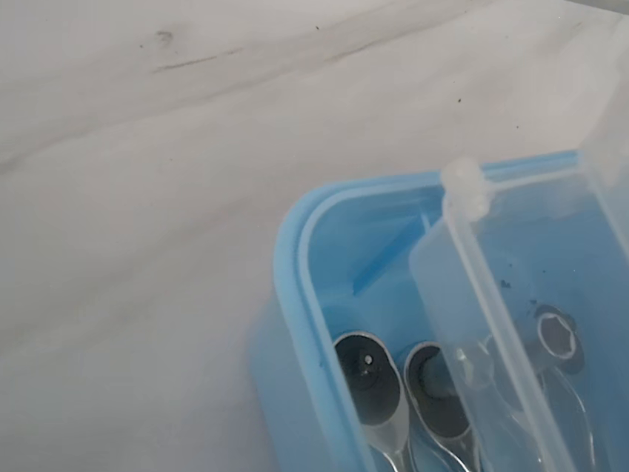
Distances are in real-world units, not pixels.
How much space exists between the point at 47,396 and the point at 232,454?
56mm

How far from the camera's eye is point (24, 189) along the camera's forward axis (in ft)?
0.579

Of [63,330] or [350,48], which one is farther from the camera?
[350,48]

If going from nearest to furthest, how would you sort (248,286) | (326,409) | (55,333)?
1. (326,409)
2. (55,333)
3. (248,286)

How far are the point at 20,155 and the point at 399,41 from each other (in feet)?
0.621

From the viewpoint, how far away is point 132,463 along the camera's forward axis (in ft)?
0.502

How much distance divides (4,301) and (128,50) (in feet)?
0.345

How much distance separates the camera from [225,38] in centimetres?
23.3

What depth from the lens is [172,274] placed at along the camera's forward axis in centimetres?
18.0

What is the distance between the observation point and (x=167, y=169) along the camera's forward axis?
0.642 ft

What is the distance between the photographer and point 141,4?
0.225 meters

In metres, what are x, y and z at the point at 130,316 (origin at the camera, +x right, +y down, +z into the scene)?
(-0.059, 0.025, 0.170)

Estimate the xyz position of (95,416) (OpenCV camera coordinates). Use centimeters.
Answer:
(-6.4, 5.0, 15.5)

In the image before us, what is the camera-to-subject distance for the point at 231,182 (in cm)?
20.3

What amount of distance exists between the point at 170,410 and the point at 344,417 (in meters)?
0.078

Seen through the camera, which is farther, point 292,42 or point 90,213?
point 292,42

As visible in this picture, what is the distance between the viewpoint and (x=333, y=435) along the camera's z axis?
103 millimetres

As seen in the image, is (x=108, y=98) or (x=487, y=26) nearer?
(x=108, y=98)

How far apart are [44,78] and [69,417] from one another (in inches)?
4.56

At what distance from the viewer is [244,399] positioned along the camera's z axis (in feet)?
0.558

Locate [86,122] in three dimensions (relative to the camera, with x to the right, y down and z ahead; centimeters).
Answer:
(-8.3, -3.9, 19.4)

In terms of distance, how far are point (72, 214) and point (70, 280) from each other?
0.022 metres

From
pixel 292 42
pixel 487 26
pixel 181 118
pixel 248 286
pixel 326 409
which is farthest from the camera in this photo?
pixel 487 26
